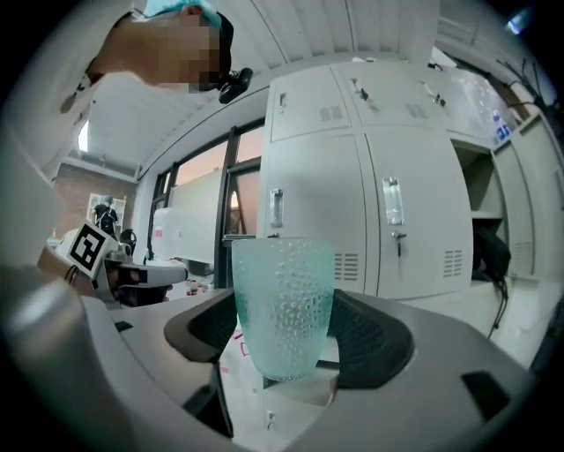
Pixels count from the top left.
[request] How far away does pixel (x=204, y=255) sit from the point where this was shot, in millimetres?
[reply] I'd say 1470 mm.
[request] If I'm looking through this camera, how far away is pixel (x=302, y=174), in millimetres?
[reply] Depth: 348 mm.
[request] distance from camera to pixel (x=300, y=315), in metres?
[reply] Pixel (x=300, y=315) sits about 0.066 m away.
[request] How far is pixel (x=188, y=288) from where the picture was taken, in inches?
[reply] The depth is 47.8 in.
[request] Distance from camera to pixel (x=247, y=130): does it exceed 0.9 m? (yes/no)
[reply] yes
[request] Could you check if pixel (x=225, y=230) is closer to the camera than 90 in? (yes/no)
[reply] yes
